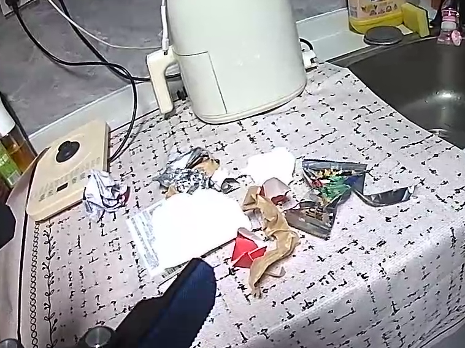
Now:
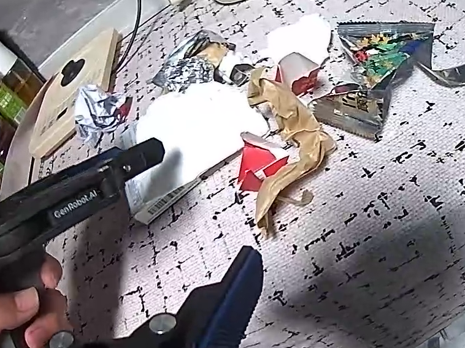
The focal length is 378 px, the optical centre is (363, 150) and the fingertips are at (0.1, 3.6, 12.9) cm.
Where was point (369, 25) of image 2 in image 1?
[323, 162]
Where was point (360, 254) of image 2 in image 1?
[317, 307]
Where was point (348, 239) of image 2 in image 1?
[309, 297]
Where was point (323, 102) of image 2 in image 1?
[292, 212]
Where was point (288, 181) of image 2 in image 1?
[271, 262]
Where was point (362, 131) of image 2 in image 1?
[317, 233]
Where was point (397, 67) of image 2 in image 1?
[342, 194]
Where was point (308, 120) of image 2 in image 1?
[283, 223]
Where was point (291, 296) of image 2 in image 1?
[272, 332]
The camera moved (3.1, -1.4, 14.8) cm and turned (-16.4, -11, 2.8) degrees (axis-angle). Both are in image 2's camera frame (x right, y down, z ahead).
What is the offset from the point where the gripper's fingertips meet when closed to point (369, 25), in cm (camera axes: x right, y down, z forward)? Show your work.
Same point in image 1: (323, 162)
Lens distortion: too large to triangulate
Depth ~ 28.6 cm
Right of the camera ~ 0.5 cm
Down from the camera ~ -9.8 cm
From the fingertips = (right, down, depth) - fingertips = (0.5, -9.8, 28.6) - (0.1, 3.6, 12.9) = (0.4, -13.4, 15.7) cm
Would closing now pinch that exact spot? no
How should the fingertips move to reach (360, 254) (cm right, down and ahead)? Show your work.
Same point in image 1: (317, 307)
Lens distortion: too large to triangulate
Depth ~ 22.1 cm
Right of the camera ~ -0.2 cm
Down from the camera ~ 6.3 cm
From the fingertips = (right, down, depth) - fingertips = (-0.2, 6.3, 22.1) - (0.1, 3.6, 12.9) = (-0.3, 2.7, 9.2) cm
Would closing now pinch that exact spot? no
